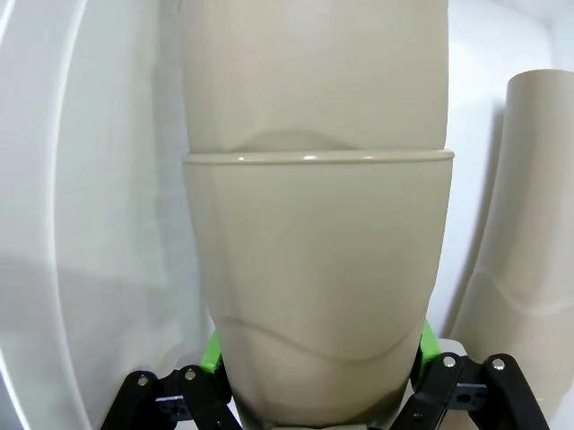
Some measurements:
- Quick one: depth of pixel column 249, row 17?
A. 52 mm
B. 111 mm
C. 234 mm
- A
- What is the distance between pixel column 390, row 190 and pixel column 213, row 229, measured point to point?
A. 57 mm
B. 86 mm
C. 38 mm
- C
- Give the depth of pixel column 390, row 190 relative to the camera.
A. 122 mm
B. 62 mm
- B
